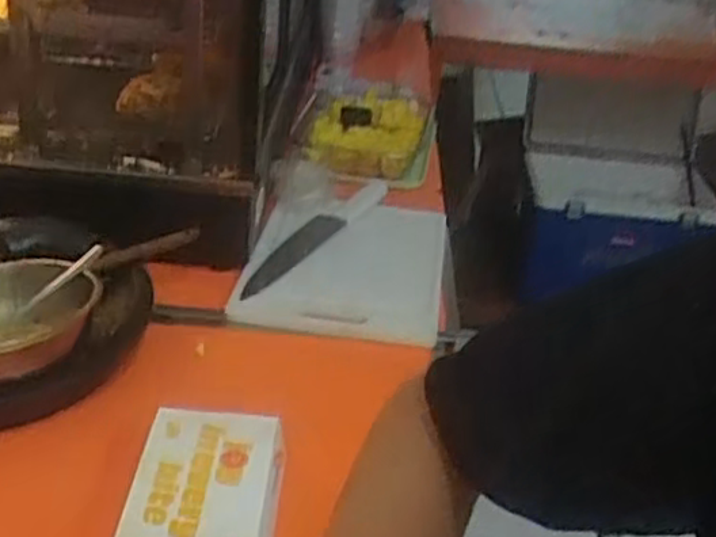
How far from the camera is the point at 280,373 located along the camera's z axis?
96.8 centimetres

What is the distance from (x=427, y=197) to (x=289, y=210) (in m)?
0.224

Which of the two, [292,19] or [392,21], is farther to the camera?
[392,21]

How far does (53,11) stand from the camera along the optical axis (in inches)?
41.19

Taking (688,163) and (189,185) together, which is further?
(688,163)

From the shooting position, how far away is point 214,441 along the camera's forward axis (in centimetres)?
77.7

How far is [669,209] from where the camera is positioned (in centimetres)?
246.9

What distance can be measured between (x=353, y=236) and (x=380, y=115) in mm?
335

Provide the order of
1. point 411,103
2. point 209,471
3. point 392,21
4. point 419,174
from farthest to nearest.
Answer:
1. point 392,21
2. point 411,103
3. point 419,174
4. point 209,471

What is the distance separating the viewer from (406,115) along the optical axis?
4.925 feet

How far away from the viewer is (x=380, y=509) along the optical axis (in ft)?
1.337

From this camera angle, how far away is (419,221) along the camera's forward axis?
1.307m

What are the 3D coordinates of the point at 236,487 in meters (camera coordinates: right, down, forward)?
(-0.101, 0.182, 0.743)

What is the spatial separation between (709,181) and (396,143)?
144.5cm

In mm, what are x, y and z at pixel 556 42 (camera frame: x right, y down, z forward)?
(497, -565, 2259)

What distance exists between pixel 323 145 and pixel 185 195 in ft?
1.021

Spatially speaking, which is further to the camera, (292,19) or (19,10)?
(292,19)

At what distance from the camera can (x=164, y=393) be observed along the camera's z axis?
930 millimetres

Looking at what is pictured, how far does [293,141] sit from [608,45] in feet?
4.297

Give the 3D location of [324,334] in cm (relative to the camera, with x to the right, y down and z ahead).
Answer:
(-3.8, 7.5, 102.5)

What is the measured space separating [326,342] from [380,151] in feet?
1.565

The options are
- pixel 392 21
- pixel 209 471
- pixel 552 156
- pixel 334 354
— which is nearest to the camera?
pixel 209 471

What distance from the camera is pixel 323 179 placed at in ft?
4.327
